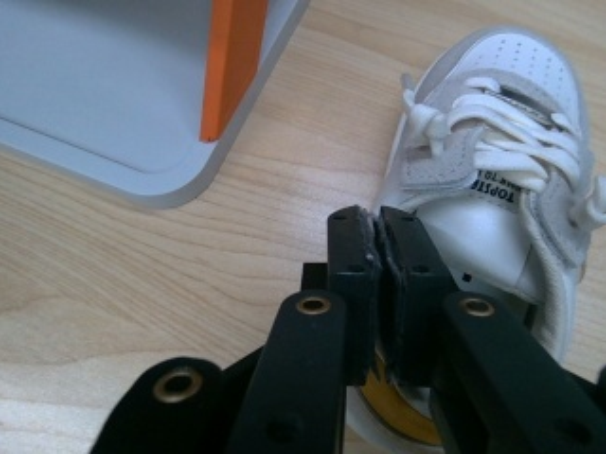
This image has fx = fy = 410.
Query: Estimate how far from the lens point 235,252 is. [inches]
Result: around 6.3 inches
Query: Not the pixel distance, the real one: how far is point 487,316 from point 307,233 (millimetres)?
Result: around 101 millimetres
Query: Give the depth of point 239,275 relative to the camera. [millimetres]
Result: around 158 millimetres
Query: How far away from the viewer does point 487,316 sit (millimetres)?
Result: around 67 millimetres
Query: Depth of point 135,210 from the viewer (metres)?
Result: around 0.168 metres
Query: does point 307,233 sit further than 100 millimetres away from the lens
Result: yes
